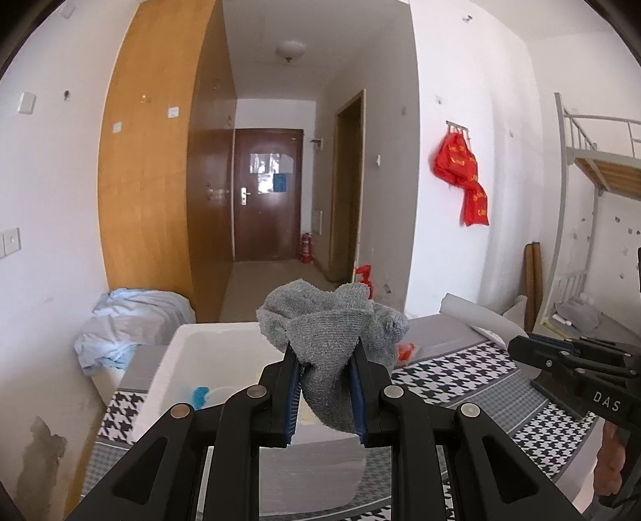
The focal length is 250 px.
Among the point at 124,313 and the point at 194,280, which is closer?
the point at 124,313

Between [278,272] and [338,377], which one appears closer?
[338,377]

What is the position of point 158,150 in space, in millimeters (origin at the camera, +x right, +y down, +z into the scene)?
(-847, -590, 1049)

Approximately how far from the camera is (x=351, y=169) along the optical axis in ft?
8.92

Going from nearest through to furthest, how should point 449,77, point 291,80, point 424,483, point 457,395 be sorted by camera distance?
point 424,483
point 457,395
point 449,77
point 291,80

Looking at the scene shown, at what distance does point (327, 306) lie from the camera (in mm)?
129

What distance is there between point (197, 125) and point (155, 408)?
155.6 cm

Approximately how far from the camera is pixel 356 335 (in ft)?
0.35

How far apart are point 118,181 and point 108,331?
0.79 m

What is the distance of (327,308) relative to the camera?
0.419ft

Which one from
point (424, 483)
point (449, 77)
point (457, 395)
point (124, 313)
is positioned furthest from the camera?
point (449, 77)

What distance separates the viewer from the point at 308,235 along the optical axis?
3815 millimetres

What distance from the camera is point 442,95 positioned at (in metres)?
1.23

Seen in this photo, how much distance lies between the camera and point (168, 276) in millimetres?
1231

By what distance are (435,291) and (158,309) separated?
165.3 centimetres

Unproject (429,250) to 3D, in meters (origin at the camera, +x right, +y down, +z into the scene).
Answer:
(0.671, -0.067, 1.476)

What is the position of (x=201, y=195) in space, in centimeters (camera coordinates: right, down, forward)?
(-79.2, -44.2, 152.5)

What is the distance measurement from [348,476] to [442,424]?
0.16 m

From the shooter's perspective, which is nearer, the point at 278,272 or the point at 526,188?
the point at 526,188

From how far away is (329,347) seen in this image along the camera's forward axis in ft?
0.33

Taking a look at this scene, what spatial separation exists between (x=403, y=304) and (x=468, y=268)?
1.895 feet

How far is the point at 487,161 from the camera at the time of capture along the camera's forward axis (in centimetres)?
142.7

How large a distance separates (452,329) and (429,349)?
0.13 metres
